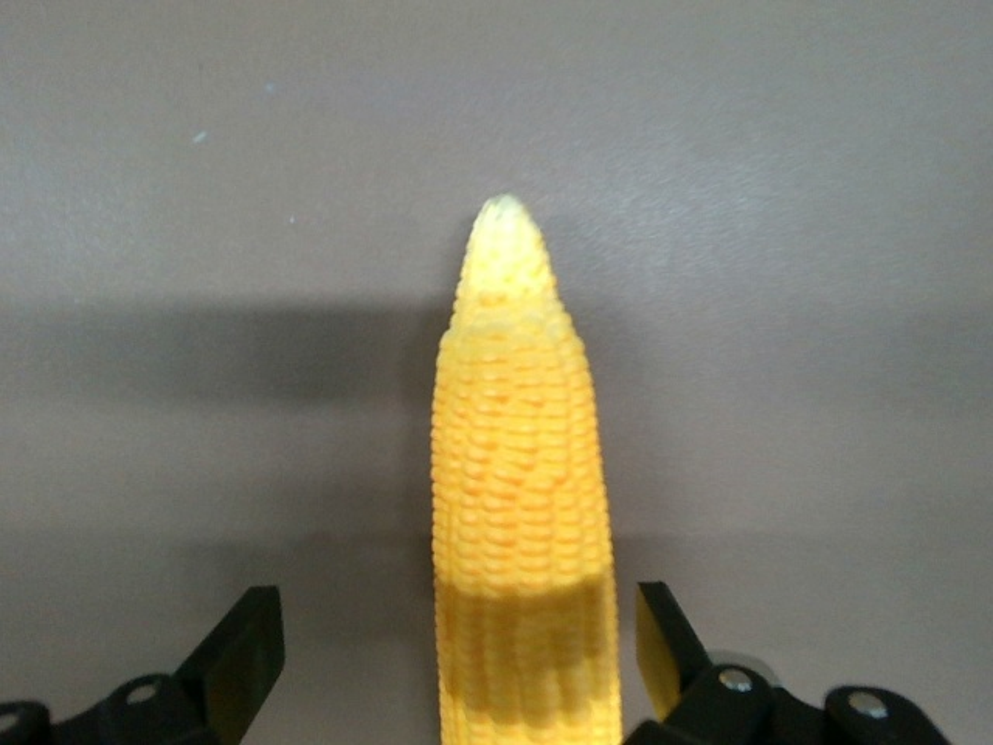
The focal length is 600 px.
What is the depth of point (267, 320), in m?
0.172
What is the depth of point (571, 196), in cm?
16.7
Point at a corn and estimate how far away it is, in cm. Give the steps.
Pixel: (525, 596)
Endpoints: (432, 474), (601, 468)
Size in pixels = √((601 − 432)² + (474 − 468)²) = 169 px
True size ≈ 4.0 cm
Depth = focal length × true size / size in pixels = 600 × 4.0 / 169 = 14.2 cm
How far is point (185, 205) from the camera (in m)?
0.168
